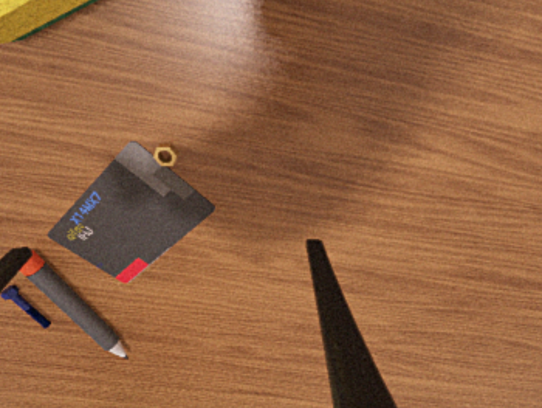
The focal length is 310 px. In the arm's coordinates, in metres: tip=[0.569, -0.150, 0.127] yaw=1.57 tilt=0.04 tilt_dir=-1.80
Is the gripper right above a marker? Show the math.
Marker: at (72, 304)
Spot straight below the gripper: (205, 163)
Offset right in the image: about -0.093 m
Offset up in the image: about -0.093 m
Image right, in the arm's axes = (cos(yaw), sin(yaw)) = (cos(1.57), sin(1.57)) = (0.001, 1.000)
Image up, in the arm's axes = (-sin(yaw), cos(yaw)) = (-1.000, 0.001)
Move = offset right * image right + offset up * image up = -0.093 * (0.001, 1.000) + (-0.093) * (-1.000, 0.001) = (0.093, -0.093) m
Goal = tip + move = (0.569, -0.150) + (0.093, -0.093) = (0.662, -0.243) m
Distance to move = sqrt(0.093^2 + (-0.093)^2) = 0.132 m
Lined up (within 0.02 m)? 0.132 >= 0.02, so no
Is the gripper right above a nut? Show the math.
Nut: at (163, 159)
Spot straight below the gripper: (205, 163)
Offset right in the image: about -0.020 m
Offset up in the image: about 0.003 m
Image right, in the arm's axes = (cos(yaw), sin(yaw)) = (cos(1.57), sin(1.57)) = (0.001, 1.000)
Image up, in the arm's axes = (-sin(yaw), cos(yaw)) = (-1.000, 0.001)
Move = offset right * image right + offset up * image up = -0.020 * (0.001, 1.000) + 0.003 * (-1.000, 0.001) = (-0.003, -0.020) m
Goal = tip + move = (0.569, -0.150) + (-0.003, -0.020) = (0.566, -0.170) m
Distance to move = sqrt((-0.003)^2 + (-0.020)^2) = 0.02022 m
Lined up (within 0.02 m)? 0.02022 >= 0.02, so no
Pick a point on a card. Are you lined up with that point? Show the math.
Card: at (130, 214)
Spot straight below the gripper: (205, 163)
Offset right in the image: about -0.044 m
Offset up in the image: about -0.030 m
Image right, in the arm's axes = (cos(yaw), sin(yaw)) = (cos(1.57), sin(1.57)) = (0.001, 1.000)
Image up, in the arm's axes = (-sin(yaw), cos(yaw)) = (-1.000, 0.001)
Move = offset right * image right + offset up * image up = -0.044 * (0.001, 1.000) + (-0.030) * (-1.000, 0.001) = (0.030, -0.044) m
Goal = tip + move = (0.569, -0.150) + (0.030, -0.044) = (0.599, -0.194) m
Distance to move = sqrt(0.030^2 + (-0.044)^2) = 0.053 m
Lined up (within 0.02 m)? 0.053 >= 0.02, so no
